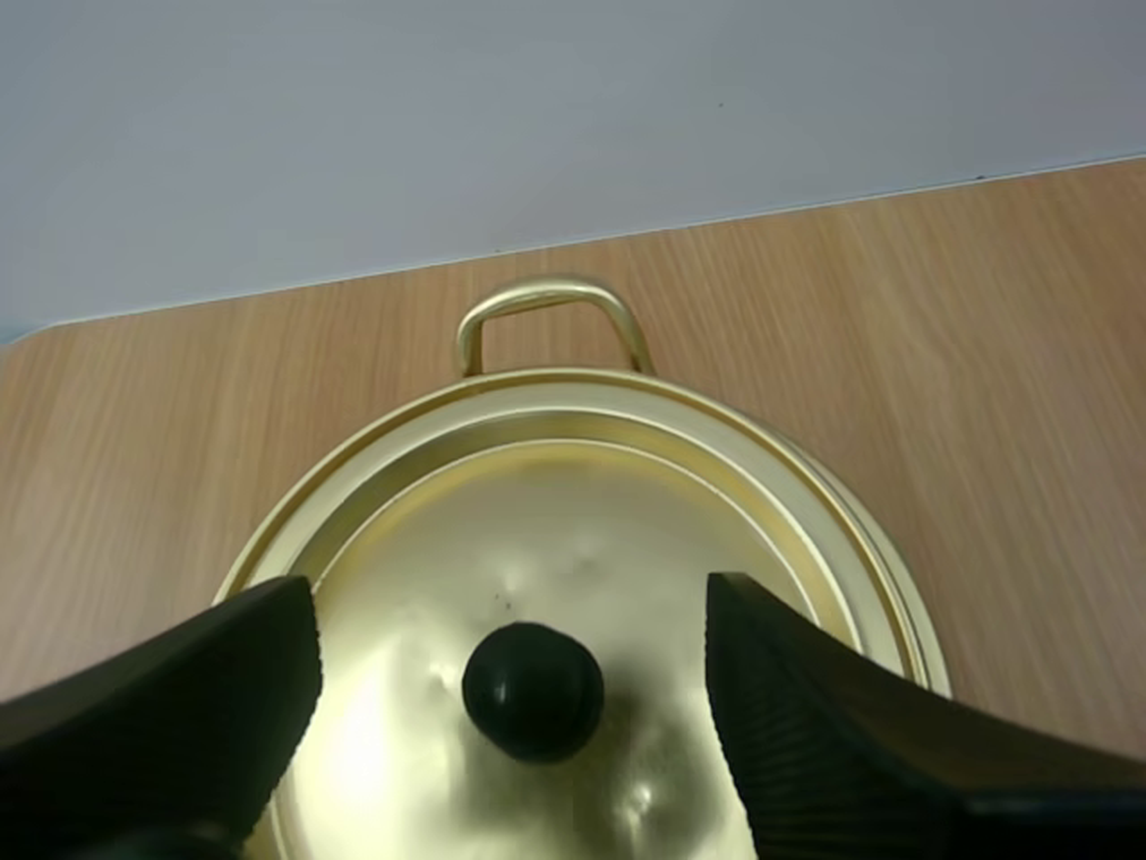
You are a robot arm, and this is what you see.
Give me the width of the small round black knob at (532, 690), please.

About 3.0 cm.

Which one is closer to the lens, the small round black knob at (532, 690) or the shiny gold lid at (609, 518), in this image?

The small round black knob is nearer.

